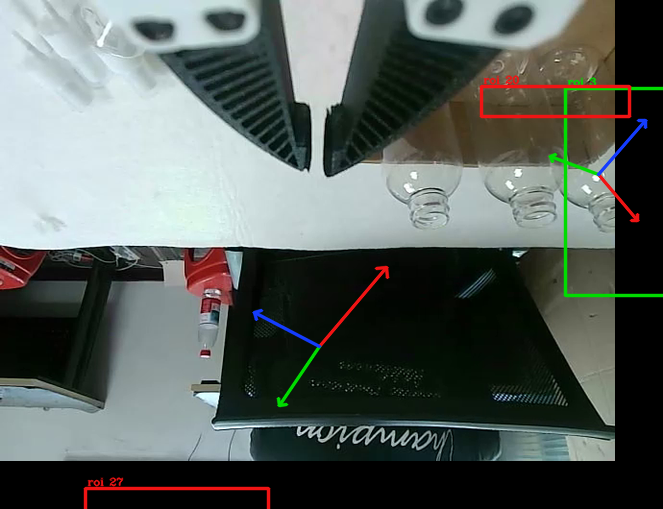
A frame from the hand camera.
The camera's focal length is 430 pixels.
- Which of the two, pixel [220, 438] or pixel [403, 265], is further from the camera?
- pixel [220, 438]
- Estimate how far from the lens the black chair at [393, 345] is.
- 56.9 cm
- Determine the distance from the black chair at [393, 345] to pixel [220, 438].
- 160.3 cm
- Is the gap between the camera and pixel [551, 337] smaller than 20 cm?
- no
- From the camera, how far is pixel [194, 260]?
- 153.7 cm
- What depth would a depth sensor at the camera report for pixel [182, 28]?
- 7.4 cm
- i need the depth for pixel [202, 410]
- 196.0 cm
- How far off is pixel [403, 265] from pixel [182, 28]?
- 63.1 cm
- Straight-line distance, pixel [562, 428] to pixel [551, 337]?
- 15.8 cm
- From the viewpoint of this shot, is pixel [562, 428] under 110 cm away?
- yes
